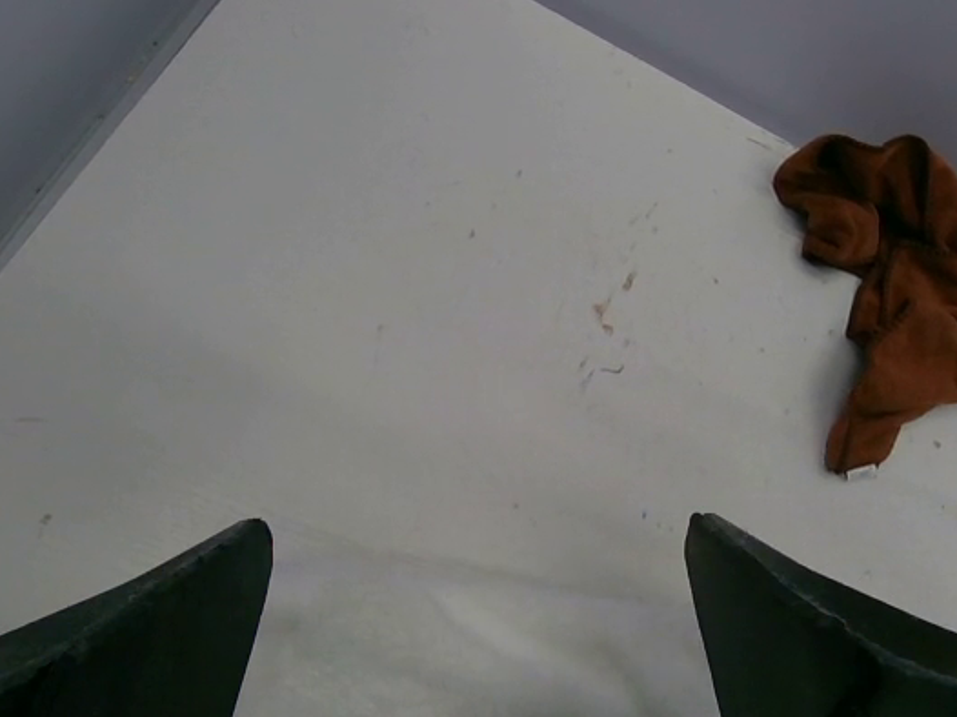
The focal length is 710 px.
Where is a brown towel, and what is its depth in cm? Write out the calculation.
Position in the image: (954, 323)
Opposite edges: (900, 137), (949, 402)
Apparent span = √((949 − 900)² + (402 − 137)²) = 269 px
Actual span ≈ 19.4 cm
Depth = focal length × actual span / apparent span = 710 × 19.4 / 269 = 51.2 cm
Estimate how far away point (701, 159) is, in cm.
53.0
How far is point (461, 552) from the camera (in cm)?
36.9
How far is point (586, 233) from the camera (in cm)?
47.0
